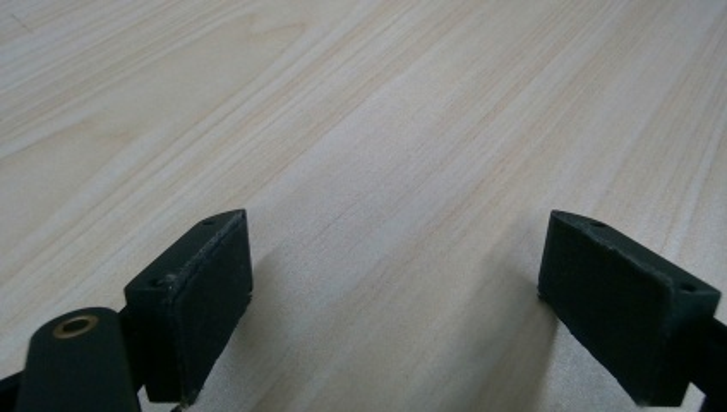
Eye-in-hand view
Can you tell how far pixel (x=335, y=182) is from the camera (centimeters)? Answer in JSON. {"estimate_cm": 11.8}
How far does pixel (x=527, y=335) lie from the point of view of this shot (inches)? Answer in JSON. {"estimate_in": 3.8}
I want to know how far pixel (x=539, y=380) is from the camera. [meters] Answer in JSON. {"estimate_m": 0.091}
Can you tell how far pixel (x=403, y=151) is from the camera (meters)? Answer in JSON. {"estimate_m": 0.124}
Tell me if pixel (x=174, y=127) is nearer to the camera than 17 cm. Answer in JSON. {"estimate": true}
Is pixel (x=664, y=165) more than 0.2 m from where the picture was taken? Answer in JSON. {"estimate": false}
